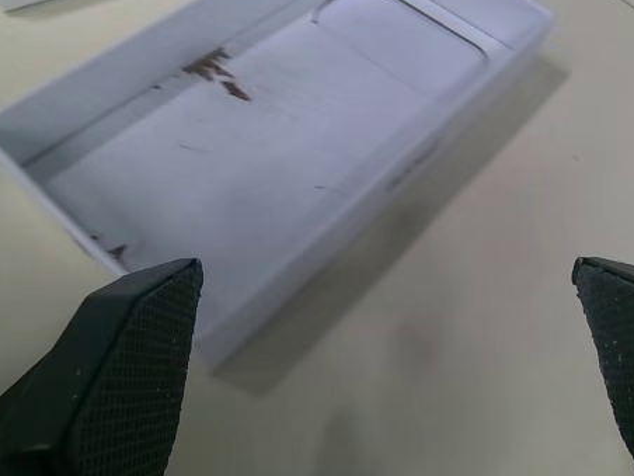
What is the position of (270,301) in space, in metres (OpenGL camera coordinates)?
(-0.014, -0.019, -0.166)

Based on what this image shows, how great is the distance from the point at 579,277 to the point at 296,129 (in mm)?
135

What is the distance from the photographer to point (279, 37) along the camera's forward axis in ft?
0.792

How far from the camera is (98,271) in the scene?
0.570 feet

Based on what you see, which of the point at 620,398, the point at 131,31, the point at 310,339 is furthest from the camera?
the point at 131,31

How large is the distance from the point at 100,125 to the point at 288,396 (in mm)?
122

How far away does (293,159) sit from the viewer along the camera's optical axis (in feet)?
0.676

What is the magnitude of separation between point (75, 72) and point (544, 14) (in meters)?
0.191

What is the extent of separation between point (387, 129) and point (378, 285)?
70 millimetres

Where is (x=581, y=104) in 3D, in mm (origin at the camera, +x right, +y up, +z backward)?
(116, 58, -236)

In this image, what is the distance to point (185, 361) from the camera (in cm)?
9.4

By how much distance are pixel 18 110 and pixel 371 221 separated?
4.86 inches

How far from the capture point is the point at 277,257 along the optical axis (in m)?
0.183

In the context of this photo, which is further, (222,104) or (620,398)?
(222,104)

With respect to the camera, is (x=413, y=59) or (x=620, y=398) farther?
(x=413, y=59)

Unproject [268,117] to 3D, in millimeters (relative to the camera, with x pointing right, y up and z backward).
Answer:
(-19, 47, -216)

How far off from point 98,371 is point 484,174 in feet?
0.572

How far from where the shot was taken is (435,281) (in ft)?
0.599

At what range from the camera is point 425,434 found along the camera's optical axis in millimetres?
156

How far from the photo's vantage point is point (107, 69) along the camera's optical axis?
0.203 m

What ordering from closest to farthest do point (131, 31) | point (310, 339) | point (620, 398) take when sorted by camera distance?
1. point (620, 398)
2. point (310, 339)
3. point (131, 31)

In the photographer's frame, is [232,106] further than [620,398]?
Yes

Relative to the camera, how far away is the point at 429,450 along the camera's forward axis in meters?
0.153
